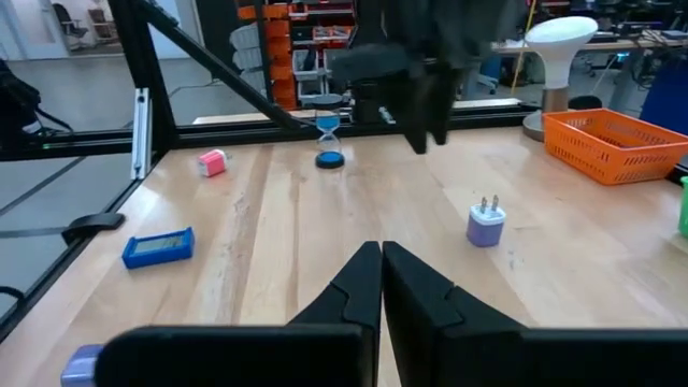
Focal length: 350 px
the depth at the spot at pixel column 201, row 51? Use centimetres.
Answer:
Roughly 54.5 cm.
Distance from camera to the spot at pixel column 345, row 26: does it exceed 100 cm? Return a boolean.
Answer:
True
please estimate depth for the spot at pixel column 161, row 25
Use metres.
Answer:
The camera is 0.519 m from the spot at pixel column 161, row 25.
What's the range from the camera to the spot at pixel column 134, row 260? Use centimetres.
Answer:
Depth: 34.1 cm.
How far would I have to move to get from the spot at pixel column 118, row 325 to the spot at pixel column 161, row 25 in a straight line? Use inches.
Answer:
approx 17.4 in
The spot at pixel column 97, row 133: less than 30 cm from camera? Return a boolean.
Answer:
False
